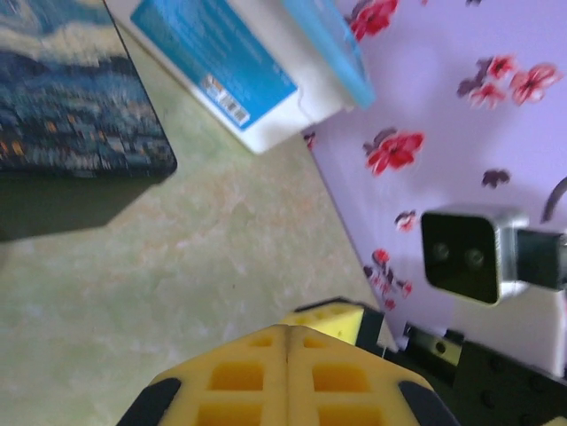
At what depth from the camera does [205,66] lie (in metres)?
0.416

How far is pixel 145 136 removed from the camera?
0.729 ft

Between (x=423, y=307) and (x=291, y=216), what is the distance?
333 mm

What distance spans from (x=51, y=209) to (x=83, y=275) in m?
0.062

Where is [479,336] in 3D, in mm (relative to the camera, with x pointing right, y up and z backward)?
(95, -60, -168)

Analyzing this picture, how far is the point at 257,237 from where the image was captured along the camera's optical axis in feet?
1.382

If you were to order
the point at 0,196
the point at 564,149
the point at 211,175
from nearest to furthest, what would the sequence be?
the point at 0,196, the point at 211,175, the point at 564,149

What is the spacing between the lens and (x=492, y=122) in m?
0.594

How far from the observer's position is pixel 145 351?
0.248m

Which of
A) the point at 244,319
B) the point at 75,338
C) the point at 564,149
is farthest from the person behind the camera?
the point at 564,149

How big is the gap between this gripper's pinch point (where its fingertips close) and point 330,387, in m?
0.028

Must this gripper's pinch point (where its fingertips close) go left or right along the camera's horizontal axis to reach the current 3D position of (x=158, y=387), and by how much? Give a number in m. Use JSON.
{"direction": "left", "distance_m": 0.023}

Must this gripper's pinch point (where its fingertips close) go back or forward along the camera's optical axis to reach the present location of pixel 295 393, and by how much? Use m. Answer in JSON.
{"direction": "back", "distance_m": 0.037}

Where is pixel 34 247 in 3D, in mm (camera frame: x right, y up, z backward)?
(-160, -22, -222)

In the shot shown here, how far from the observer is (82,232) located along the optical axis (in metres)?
0.252

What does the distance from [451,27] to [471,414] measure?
678mm

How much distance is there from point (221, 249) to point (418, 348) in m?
0.222

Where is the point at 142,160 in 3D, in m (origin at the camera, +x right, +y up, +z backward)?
(-0.086, 0.032, -0.211)

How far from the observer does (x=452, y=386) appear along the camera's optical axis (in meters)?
0.164

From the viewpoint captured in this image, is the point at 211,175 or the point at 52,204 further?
the point at 211,175

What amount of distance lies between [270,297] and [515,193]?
0.461 metres

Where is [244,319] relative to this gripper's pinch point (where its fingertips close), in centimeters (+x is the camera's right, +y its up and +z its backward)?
(-3.9, -7.5, -24.6)

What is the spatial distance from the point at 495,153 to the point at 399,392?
0.648 meters

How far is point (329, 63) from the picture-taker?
1.243 feet

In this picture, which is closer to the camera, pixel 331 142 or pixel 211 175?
pixel 211 175

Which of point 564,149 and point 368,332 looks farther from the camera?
point 564,149

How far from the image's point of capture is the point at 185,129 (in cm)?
40.7
